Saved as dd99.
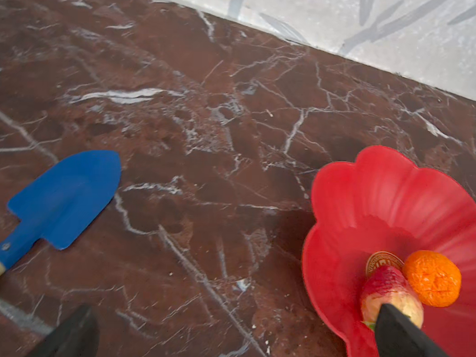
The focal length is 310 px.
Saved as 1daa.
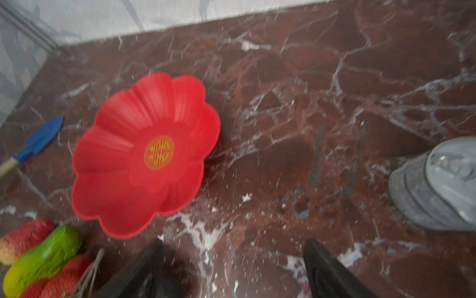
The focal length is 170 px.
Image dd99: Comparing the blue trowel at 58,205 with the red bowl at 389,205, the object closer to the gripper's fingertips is the blue trowel.
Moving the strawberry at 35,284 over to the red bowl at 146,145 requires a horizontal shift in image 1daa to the right.
